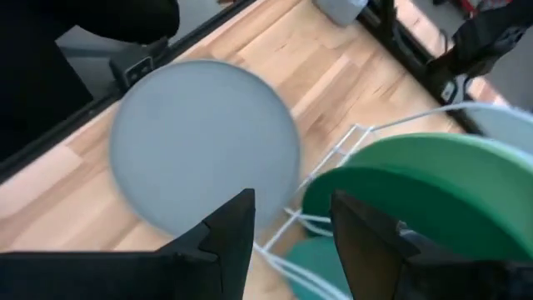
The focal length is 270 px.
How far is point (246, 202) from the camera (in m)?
0.089
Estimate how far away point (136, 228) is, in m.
0.339
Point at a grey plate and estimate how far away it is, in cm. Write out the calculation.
Position in the image: (206, 141)
Endpoints: (110, 153), (298, 139)
Span in pixels = √((298 − 110)² + (153 − 139)²) = 189 px
Physical span ≈ 27.3 cm
Distance = focal length × physical span / span in pixels = 270 × 27.3 / 189 = 39.0 cm
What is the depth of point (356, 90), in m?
0.515
